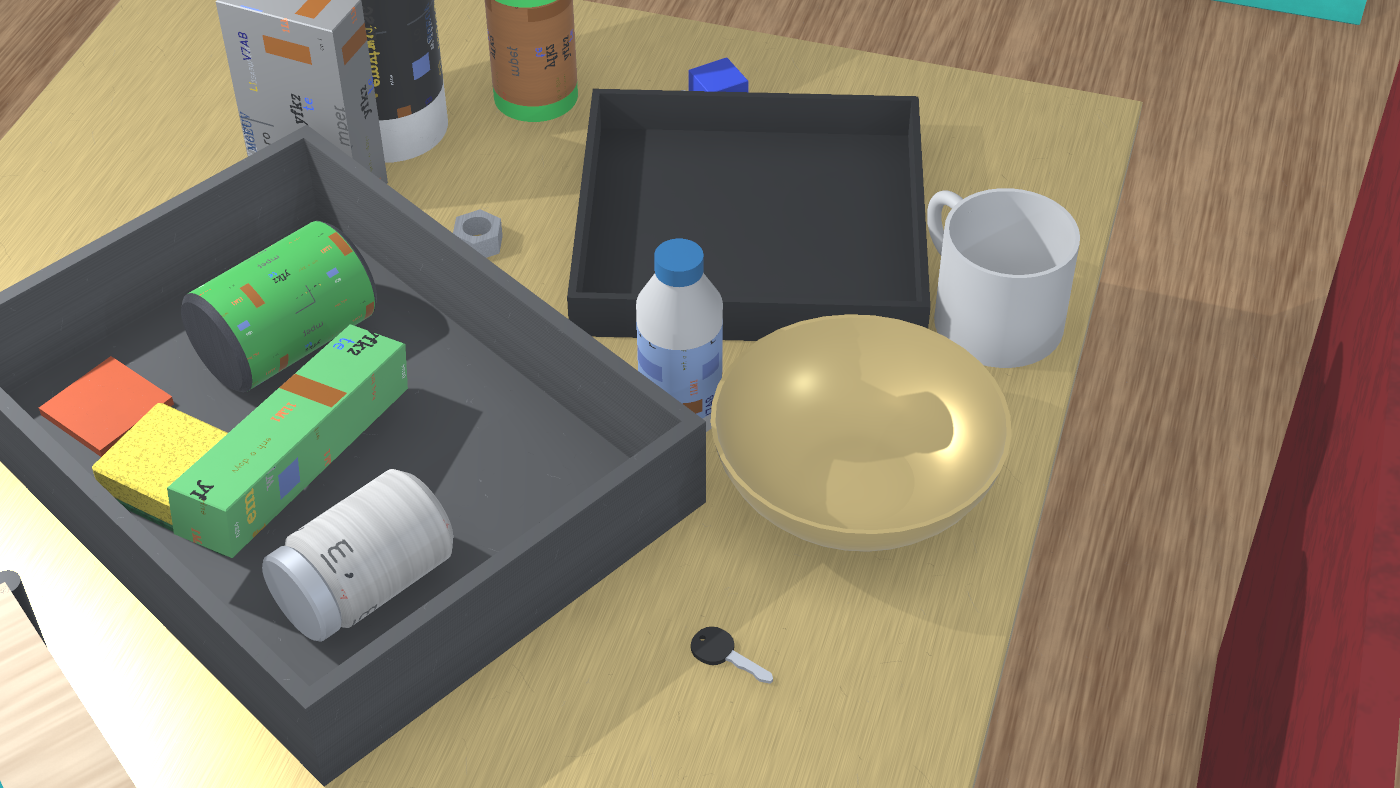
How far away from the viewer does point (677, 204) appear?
1.477 m

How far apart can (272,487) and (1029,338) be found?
19.76 inches

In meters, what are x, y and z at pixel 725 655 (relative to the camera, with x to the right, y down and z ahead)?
(0.015, 0.154, 1.196)

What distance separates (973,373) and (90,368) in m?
0.587

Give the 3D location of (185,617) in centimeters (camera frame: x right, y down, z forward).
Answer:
(-29.6, 12.9, 116.9)

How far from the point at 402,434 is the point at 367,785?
0.265 m

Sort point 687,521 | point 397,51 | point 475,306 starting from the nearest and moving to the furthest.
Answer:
point 687,521
point 475,306
point 397,51

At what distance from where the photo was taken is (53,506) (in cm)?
126.5

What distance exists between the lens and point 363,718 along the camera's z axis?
3.707 feet

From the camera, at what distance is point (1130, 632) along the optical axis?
2.032 metres

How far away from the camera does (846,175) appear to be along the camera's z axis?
59.05 inches

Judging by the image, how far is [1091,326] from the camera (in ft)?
7.664

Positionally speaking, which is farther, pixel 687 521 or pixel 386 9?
pixel 386 9

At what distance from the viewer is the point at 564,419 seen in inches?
52.33

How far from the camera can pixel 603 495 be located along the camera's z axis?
118.9cm

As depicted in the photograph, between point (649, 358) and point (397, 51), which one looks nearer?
point (649, 358)

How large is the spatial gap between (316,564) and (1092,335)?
4.420ft
